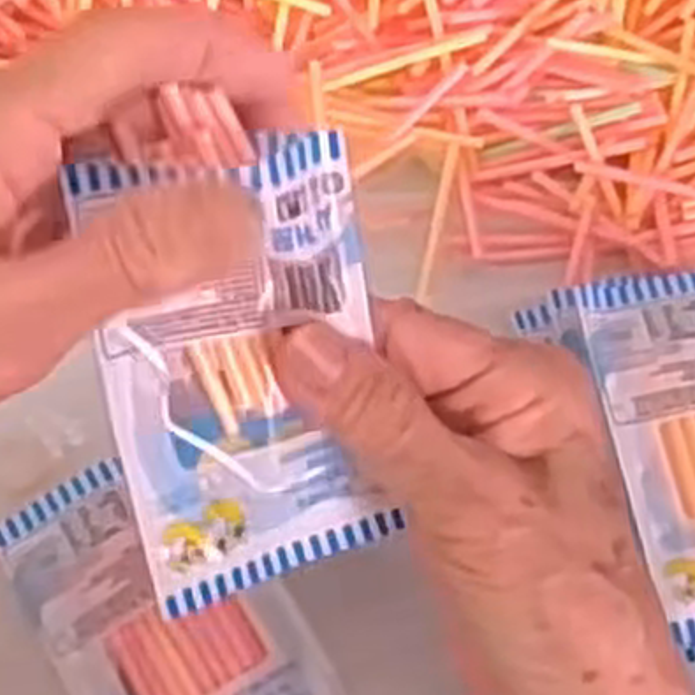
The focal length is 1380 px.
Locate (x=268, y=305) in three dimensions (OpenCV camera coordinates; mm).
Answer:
(-18, -9, 309)

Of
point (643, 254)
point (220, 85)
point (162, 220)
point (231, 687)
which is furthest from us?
point (643, 254)

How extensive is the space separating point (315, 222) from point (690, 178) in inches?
7.68

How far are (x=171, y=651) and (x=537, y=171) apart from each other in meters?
0.19

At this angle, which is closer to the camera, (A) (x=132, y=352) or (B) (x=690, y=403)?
(A) (x=132, y=352)

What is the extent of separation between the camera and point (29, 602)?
1.281ft

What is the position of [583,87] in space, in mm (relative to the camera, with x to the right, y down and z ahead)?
(78, -86, 452)

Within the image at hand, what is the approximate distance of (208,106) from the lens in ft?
0.96

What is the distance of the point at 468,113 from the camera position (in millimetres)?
456

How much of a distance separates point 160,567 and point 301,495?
0.04 meters

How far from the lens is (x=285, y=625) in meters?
0.39

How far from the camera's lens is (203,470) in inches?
12.47

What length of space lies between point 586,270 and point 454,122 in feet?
0.22

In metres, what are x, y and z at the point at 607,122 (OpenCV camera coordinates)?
(0.085, -0.074, 0.450)

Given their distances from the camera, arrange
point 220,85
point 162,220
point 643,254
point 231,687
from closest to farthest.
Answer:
point 162,220
point 220,85
point 231,687
point 643,254

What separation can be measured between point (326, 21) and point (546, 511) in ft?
0.76

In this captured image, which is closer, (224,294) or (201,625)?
(224,294)

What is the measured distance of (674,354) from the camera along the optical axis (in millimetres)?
389

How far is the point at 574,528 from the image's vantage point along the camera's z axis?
30.4 cm

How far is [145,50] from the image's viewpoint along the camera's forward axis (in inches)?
11.21

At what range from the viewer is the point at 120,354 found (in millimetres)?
302

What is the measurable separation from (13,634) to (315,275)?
0.16 m
